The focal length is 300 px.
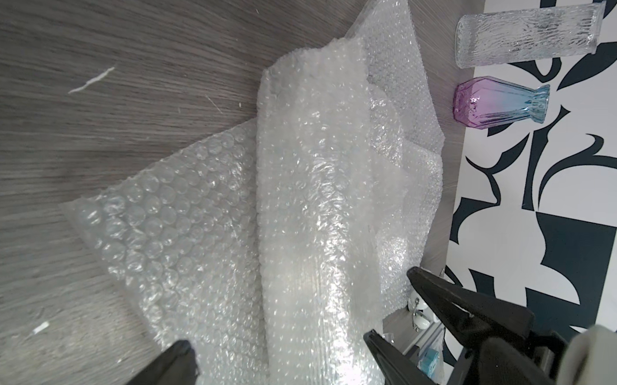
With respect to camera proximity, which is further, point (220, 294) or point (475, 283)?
point (475, 283)

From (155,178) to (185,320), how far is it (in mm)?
89

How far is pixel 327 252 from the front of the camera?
0.20m

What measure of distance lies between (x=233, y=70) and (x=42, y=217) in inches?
4.91

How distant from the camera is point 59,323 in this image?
15.7cm

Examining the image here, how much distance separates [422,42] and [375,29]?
146 millimetres

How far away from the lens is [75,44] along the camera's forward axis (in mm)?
142

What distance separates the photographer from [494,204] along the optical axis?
67.3cm

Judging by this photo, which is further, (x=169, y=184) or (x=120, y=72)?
(x=169, y=184)

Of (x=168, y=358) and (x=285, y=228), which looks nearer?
(x=168, y=358)

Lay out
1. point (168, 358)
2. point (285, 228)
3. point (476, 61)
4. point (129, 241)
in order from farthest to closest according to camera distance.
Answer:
point (476, 61)
point (285, 228)
point (129, 241)
point (168, 358)

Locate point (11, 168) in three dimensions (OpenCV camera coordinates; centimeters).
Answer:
(-12.2, -0.9, 13.4)

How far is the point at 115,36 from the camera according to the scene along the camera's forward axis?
15.2 centimetres

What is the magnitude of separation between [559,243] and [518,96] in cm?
32.5

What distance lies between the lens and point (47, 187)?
142 mm

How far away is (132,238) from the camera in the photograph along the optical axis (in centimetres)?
16.3

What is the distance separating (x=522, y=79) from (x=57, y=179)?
2.604 feet

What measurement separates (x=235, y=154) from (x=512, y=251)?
2.309ft

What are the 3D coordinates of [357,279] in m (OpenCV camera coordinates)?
(0.036, 0.058, 0.209)

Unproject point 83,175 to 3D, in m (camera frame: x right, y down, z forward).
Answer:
(-0.107, -0.008, 0.152)

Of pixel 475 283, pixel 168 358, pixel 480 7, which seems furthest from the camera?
pixel 475 283

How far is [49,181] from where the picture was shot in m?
0.14

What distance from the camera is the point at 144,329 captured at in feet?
0.62
